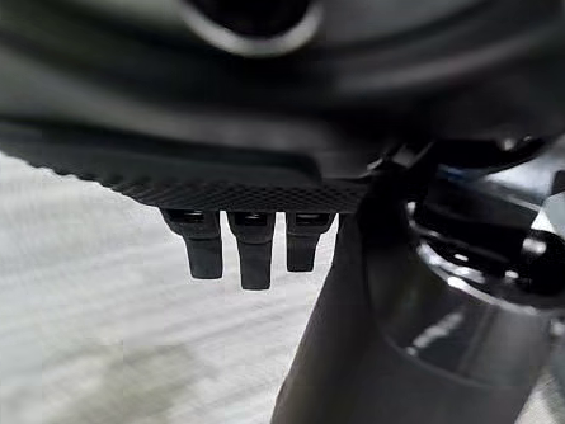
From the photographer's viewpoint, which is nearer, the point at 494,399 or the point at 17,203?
the point at 494,399

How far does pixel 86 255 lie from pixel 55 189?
11.3 centimetres

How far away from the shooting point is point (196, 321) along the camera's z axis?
21.27 inches

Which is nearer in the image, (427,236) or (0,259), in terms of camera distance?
(427,236)

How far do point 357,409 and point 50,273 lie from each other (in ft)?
1.860

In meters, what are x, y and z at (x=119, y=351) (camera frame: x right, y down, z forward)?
(-0.215, 0.185, 0.505)

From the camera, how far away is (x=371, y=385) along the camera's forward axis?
0.066 meters

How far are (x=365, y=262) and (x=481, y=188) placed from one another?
0.023m

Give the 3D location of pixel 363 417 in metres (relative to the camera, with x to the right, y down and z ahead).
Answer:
(0.015, 0.039, 0.069)

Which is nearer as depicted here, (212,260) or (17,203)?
(212,260)

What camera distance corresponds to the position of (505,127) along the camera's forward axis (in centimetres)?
5.6

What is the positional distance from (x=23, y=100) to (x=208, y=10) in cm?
2.8

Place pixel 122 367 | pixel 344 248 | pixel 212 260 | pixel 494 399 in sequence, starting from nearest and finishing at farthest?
1. pixel 494 399
2. pixel 344 248
3. pixel 212 260
4. pixel 122 367

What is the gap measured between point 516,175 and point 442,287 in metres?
0.023

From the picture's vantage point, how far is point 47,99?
55mm

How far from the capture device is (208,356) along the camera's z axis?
20.67 inches

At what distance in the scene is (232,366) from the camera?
1.727 feet

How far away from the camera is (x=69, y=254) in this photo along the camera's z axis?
1.791ft

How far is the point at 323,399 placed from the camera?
7.5 cm

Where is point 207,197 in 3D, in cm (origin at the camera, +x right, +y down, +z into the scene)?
(-1.6, -0.3, 8.5)

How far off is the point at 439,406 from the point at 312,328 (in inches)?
1.31

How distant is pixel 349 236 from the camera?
0.077m

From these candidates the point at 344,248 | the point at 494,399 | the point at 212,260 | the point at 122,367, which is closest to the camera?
the point at 494,399
